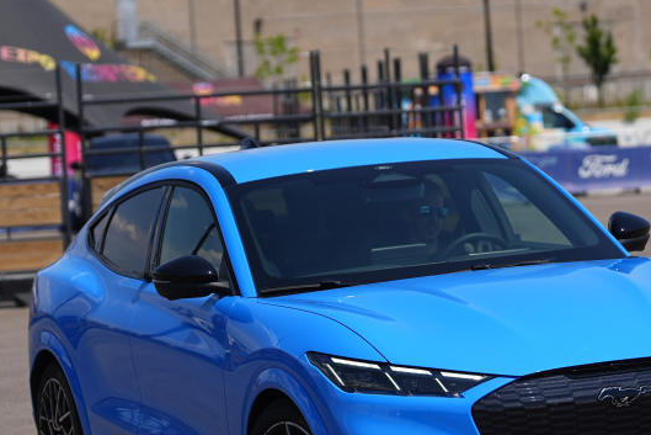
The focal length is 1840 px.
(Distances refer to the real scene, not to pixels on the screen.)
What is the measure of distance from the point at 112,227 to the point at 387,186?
1664 mm

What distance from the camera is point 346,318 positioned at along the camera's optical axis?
254 inches

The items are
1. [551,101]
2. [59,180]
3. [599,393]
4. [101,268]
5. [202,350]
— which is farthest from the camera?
[551,101]

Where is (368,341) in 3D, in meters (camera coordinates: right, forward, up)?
(0.15, 6.26, -0.42)

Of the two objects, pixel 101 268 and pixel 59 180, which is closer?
pixel 101 268

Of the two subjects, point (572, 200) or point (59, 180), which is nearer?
point (572, 200)

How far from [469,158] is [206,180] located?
1.15m

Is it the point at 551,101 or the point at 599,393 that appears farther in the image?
the point at 551,101

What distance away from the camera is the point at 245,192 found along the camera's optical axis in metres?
7.64

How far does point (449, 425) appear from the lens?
6.02 m

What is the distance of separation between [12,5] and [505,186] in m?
27.3

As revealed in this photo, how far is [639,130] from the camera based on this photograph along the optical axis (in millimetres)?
59721

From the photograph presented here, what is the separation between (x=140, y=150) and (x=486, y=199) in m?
15.1

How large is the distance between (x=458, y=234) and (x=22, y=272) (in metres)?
15.2

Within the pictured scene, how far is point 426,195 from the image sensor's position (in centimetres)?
768

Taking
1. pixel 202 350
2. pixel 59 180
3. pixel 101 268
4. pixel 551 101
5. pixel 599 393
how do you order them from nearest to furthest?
pixel 599 393, pixel 202 350, pixel 101 268, pixel 59 180, pixel 551 101

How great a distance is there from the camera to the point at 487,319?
6.34 meters

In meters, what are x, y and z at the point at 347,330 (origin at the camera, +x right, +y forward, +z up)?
(0.08, 6.34, -0.39)

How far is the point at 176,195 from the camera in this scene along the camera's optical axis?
8.09m

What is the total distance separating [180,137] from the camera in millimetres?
73638

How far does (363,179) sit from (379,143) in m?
0.54

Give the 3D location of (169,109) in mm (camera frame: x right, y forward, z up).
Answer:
(-3041, 35966, 2105)

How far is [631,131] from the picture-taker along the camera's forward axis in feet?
198
